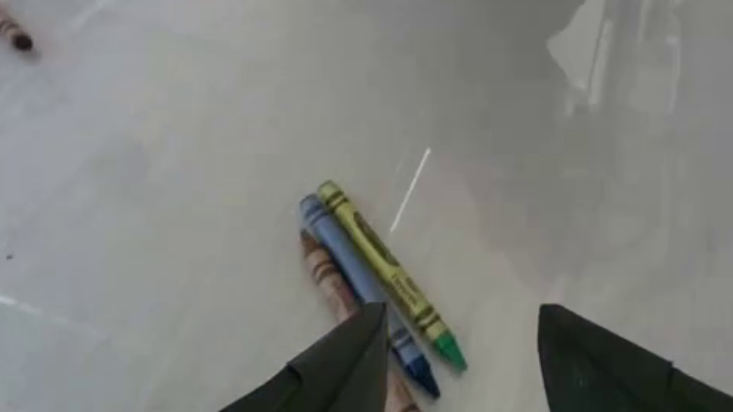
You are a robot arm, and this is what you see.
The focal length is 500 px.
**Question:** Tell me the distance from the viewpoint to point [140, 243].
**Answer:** 199 mm from the camera.

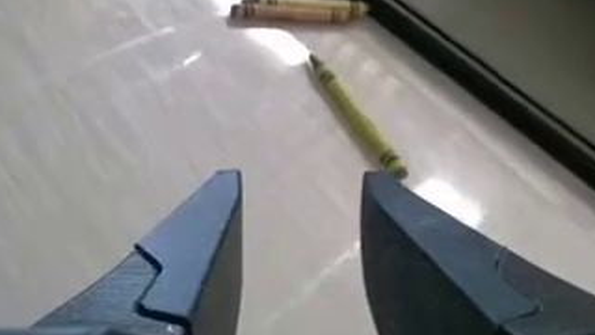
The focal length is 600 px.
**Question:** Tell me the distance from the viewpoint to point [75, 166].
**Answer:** 256 mm from the camera.

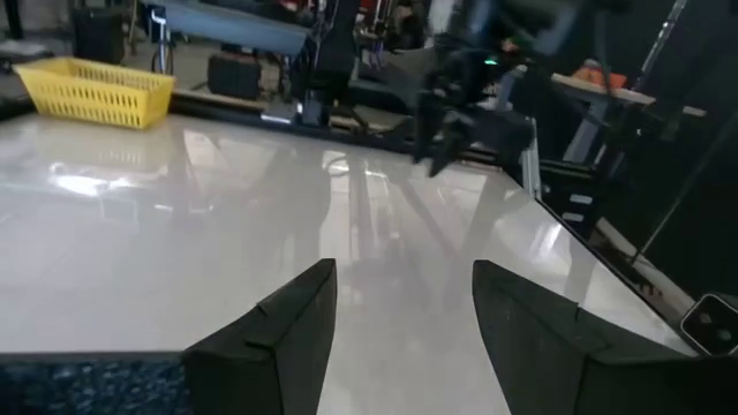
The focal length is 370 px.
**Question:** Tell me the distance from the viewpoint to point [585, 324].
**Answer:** 68 mm from the camera.

